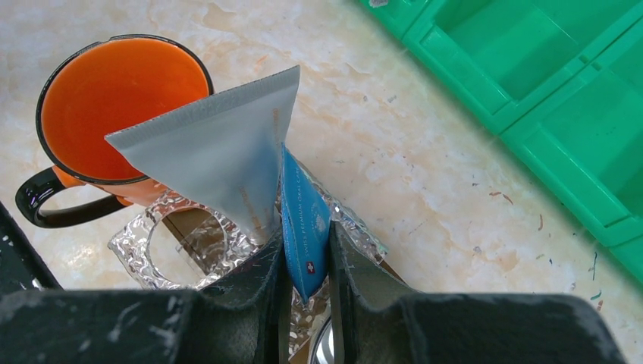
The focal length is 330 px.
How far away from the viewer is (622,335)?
0.263 meters

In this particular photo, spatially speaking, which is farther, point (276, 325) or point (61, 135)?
point (61, 135)

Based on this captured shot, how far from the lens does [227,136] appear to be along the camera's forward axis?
0.093 metres

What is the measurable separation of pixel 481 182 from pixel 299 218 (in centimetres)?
23.7

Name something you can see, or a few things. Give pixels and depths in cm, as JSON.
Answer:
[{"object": "blue squeeze tube", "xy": [302, 220], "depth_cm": 11.0}, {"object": "white tube", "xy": [215, 148], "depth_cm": 9.4}, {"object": "crinkled foil holder", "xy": [137, 243], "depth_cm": 16.0}]

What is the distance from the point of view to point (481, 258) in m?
0.273

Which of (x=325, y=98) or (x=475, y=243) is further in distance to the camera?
(x=325, y=98)

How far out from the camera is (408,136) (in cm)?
30.0

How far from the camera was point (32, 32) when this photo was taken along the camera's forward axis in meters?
0.306

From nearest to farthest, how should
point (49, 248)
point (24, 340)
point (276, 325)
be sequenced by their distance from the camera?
point (24, 340) → point (276, 325) → point (49, 248)

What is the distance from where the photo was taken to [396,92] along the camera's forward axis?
12.28 inches

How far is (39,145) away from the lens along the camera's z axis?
0.906ft

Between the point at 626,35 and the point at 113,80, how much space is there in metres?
0.364

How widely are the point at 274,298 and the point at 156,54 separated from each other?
17.7cm

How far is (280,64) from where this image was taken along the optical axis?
0.312m

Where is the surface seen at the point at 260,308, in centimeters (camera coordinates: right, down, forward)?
(-1.2, 2.3, 6.1)

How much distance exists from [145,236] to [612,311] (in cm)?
35.4

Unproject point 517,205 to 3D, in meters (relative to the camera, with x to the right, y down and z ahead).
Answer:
(0.173, 0.019, 0.288)
